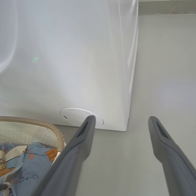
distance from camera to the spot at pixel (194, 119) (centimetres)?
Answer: 33.6 cm.
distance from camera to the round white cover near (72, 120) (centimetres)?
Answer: 35.4 cm.
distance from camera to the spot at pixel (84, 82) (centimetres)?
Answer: 21.5 cm.
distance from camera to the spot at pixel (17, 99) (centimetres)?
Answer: 32.6 cm.
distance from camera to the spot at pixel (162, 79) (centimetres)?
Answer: 44.1 cm.
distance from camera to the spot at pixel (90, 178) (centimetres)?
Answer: 32.1 cm.
